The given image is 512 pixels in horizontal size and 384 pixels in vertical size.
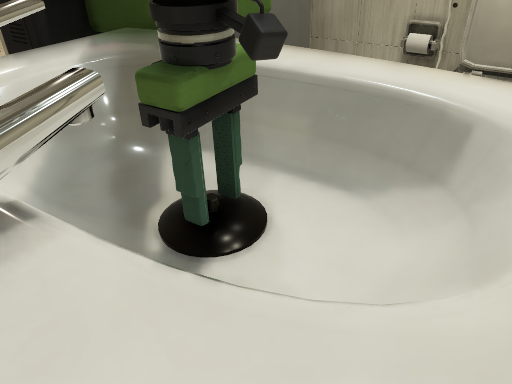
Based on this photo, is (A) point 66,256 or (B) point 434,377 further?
(A) point 66,256

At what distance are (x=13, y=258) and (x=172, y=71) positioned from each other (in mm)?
175

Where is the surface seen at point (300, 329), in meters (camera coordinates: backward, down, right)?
(-0.189, 0.060, 0.019)

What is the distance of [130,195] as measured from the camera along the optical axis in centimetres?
51.0

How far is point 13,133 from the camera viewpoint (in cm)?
24.5

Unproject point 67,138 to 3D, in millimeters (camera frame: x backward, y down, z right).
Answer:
(-549, -68, -240)

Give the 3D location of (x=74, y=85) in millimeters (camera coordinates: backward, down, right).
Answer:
(-275, -68, -116)

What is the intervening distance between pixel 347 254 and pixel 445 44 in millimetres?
1988

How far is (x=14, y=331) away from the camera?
19.2 cm

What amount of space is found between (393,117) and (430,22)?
183.8cm

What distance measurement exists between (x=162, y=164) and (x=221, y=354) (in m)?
0.410

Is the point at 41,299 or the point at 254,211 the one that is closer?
the point at 41,299

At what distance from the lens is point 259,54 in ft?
0.983

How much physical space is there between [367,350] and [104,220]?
357 mm

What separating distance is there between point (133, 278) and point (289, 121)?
13.90 inches

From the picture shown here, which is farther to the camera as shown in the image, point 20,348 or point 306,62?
point 306,62

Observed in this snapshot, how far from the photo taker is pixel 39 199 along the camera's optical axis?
47.2 centimetres

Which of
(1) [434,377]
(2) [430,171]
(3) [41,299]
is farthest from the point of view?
(2) [430,171]

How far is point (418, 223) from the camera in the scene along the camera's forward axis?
408 millimetres

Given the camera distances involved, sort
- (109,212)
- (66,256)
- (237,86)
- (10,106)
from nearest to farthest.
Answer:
1. (66,256)
2. (10,106)
3. (237,86)
4. (109,212)

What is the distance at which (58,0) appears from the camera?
78.1cm

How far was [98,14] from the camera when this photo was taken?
2.693 feet

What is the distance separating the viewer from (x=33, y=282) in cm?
21.8
